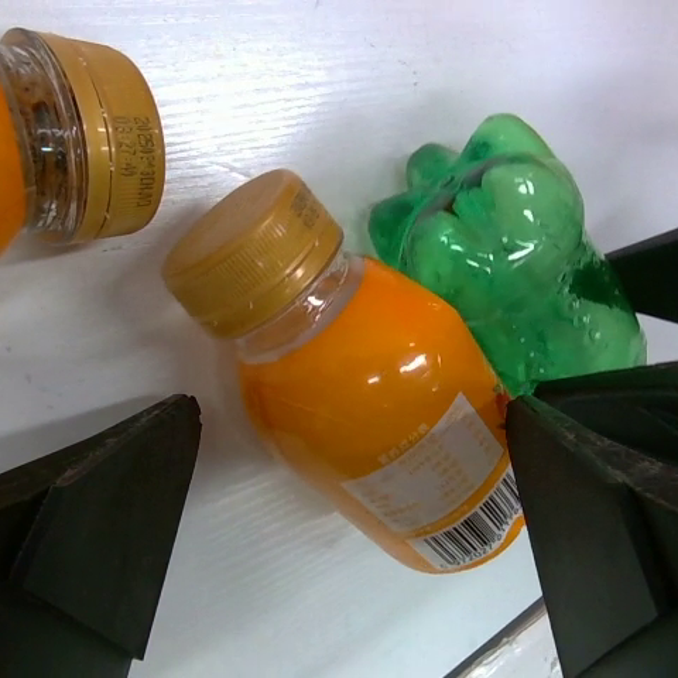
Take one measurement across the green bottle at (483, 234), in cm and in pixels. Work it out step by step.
Real span: about 8.2 cm
Edge pixels: (444, 147), (549, 379)
Span in the image = sqrt((549 - 444)^2 + (379 - 147)^2) = 255 px
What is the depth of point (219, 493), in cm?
17.0
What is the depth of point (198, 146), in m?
0.150
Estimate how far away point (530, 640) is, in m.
0.279
